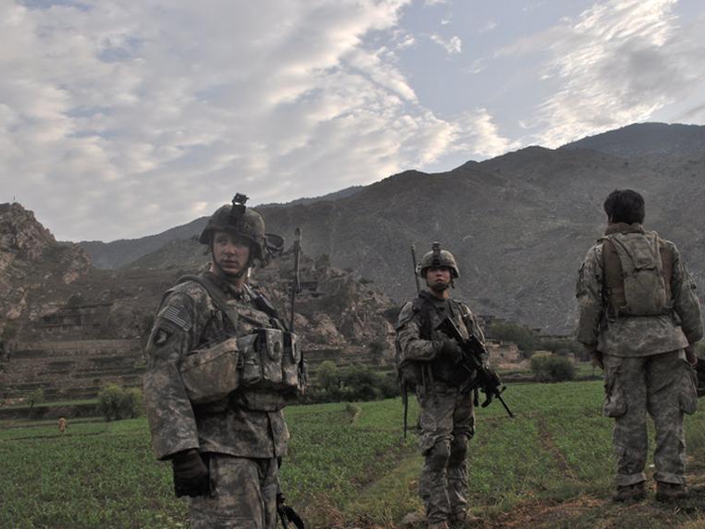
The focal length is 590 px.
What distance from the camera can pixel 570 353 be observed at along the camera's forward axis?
2611 inches

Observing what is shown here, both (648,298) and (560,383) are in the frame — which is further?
(560,383)

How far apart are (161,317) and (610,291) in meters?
3.91

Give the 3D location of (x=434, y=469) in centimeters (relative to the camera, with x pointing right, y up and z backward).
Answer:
(79, -198, -570)

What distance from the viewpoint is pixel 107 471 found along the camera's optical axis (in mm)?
14904

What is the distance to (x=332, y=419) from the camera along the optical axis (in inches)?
1046

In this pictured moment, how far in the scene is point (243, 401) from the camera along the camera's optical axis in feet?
11.8

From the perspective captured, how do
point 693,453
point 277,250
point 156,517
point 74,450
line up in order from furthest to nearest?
point 74,450, point 156,517, point 693,453, point 277,250

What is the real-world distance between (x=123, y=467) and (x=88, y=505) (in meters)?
4.67

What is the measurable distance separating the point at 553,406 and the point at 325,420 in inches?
391

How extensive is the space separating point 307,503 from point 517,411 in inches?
534

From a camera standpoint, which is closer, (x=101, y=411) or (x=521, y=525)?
(x=521, y=525)

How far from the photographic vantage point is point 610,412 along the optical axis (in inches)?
206

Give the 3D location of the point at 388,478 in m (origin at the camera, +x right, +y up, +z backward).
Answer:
(0.70, -4.11, -11.34)

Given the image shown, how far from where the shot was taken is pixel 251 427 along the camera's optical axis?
3.62 meters

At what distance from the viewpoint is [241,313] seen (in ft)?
12.9

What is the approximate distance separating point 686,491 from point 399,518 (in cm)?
312

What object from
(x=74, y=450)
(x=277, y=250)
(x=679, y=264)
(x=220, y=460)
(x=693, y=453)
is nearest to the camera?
(x=220, y=460)

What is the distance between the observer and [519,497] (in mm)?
7028

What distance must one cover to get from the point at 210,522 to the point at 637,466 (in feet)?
12.4

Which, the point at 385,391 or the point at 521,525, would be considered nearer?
the point at 521,525

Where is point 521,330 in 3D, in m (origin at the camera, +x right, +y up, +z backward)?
(21.11, -8.24, -74.03)

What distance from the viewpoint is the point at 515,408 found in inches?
882
